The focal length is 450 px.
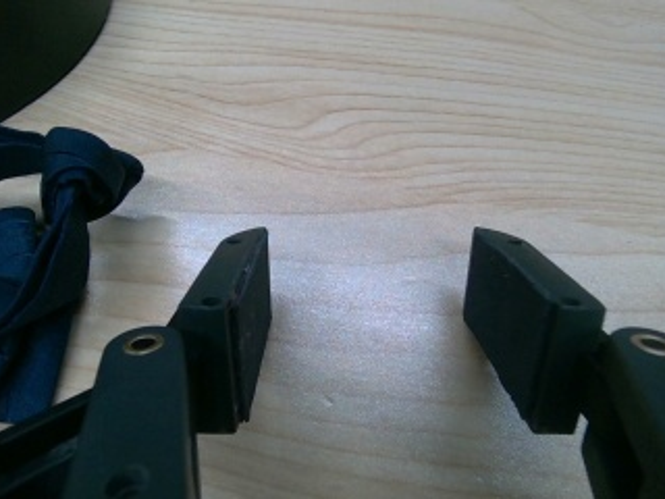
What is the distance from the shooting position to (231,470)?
0.093m

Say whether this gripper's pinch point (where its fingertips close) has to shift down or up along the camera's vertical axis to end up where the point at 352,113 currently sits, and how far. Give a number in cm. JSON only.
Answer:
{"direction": "up", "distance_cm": 4.9}

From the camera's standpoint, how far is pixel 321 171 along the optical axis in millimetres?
131

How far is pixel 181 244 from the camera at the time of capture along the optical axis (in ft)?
0.391

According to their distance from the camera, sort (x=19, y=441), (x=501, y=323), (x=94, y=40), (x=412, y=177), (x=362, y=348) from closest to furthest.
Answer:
1. (x=19, y=441)
2. (x=501, y=323)
3. (x=362, y=348)
4. (x=412, y=177)
5. (x=94, y=40)

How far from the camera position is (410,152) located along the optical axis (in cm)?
13.5

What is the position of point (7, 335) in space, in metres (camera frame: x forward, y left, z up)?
(0.094, 0.068, -0.018)

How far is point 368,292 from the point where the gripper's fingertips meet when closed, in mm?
4

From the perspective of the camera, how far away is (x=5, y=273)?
0.101 metres

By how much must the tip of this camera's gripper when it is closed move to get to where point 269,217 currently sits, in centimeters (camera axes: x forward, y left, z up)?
(1.1, 2.6, 1.5)

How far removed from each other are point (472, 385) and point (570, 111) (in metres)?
0.097

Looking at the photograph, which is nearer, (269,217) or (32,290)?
(32,290)

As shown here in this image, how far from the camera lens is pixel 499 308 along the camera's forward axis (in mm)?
82

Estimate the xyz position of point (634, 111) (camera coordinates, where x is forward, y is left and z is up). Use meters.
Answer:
(0.144, -0.097, 0.044)

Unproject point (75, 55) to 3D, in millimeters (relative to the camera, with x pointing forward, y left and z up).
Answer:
(153, 87, 66)

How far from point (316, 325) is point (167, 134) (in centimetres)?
7.7

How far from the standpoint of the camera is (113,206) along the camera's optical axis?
0.107 metres

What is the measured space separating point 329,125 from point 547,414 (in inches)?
3.95

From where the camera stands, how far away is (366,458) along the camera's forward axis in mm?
94

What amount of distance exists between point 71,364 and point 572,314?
0.338 feet

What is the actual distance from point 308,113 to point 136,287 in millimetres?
73

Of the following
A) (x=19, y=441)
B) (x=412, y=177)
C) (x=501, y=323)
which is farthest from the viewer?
(x=412, y=177)

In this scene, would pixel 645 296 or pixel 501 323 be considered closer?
pixel 501 323

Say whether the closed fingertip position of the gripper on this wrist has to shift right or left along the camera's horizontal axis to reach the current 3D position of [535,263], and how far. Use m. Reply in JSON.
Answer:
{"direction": "right", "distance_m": 0.027}

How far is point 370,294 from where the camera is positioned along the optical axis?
0.369 feet

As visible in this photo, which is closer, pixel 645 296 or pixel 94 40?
pixel 645 296

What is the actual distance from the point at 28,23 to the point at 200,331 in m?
0.125
